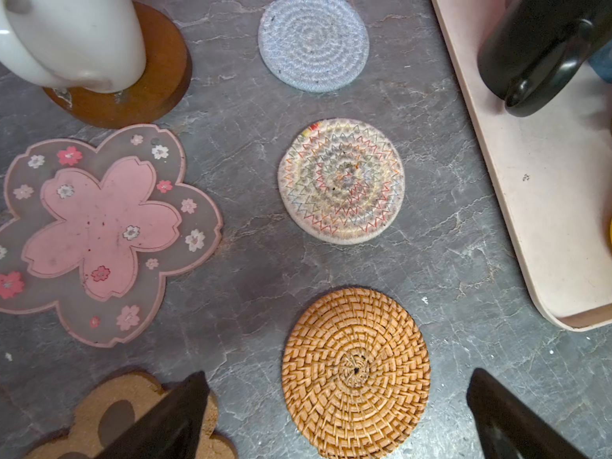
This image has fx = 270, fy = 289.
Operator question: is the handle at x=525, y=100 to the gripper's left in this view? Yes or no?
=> No.
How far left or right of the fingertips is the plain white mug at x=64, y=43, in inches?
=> Looks like 6.1 inches left.
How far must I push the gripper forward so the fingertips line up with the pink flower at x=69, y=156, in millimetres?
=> Still 146 millimetres.
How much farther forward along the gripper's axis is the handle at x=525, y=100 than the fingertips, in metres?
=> Approx. 0.176 metres.
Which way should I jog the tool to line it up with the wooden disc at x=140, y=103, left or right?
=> Pretty sure it's left.
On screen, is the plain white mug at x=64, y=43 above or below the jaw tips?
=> In the photo, the plain white mug at x=64, y=43 is above the jaw tips.
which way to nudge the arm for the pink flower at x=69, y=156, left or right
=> From what I can see, left.
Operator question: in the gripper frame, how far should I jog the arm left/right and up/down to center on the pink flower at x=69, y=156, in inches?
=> You'd move 7.9 inches left and 1.8 inches up.
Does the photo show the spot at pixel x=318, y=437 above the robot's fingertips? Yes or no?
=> No.
